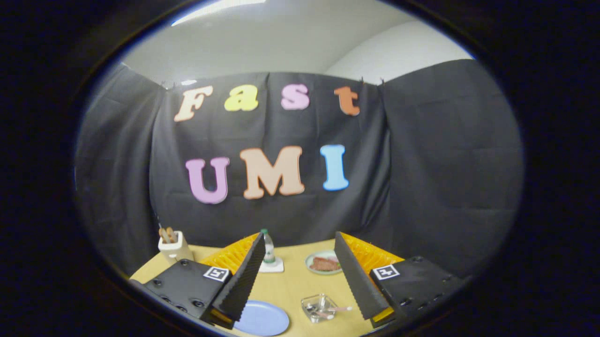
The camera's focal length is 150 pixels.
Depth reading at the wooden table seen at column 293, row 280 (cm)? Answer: 45.7
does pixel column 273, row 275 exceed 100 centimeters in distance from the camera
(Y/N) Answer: N
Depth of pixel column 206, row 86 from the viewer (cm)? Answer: 67.6
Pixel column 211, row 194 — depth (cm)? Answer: 71.9
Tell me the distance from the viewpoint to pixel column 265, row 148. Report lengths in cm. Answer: 77.3
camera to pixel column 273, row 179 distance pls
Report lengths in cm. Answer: 78.4
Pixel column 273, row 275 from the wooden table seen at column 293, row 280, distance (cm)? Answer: 8.5
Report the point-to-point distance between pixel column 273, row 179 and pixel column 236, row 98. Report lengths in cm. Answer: 58.8
